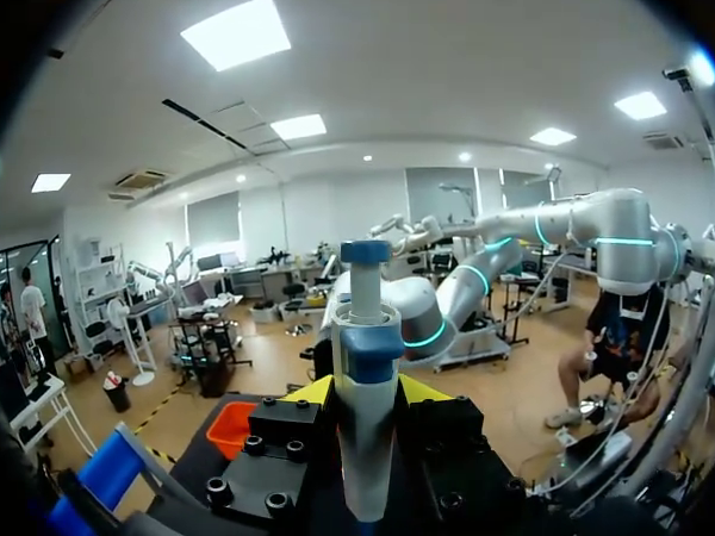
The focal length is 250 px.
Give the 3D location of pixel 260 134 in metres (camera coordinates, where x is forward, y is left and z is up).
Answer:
(2.703, 1.224, 1.704)

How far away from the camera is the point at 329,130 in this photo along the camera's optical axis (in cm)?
300.5

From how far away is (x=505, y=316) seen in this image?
7.059 ft

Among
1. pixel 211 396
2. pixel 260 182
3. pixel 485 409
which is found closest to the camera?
pixel 485 409

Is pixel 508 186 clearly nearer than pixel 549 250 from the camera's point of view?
No

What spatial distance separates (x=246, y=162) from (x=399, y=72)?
275.3 cm

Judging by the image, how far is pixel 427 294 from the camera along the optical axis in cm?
41.2

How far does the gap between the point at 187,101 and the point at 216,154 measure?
1.592 m

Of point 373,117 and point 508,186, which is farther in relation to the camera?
point 508,186

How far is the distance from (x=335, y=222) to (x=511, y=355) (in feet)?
13.713

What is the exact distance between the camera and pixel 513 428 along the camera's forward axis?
1138 millimetres

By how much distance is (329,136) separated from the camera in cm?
322.0

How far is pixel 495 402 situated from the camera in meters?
1.443

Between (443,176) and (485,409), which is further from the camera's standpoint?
(443,176)

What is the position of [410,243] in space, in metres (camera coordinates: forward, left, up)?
(1.658, -0.352, 0.164)

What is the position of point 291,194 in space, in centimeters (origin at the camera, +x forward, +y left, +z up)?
(520.1, 143.0, 159.7)

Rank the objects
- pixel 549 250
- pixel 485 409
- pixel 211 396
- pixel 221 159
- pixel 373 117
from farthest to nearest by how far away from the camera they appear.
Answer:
pixel 549 250
pixel 221 159
pixel 373 117
pixel 211 396
pixel 485 409

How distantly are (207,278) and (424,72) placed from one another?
5326mm

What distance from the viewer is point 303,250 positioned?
5.333m

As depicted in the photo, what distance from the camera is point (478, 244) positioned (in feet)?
7.160

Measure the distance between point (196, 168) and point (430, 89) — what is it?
139.99 inches

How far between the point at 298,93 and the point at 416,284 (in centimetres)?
234.2

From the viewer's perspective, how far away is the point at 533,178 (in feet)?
16.354
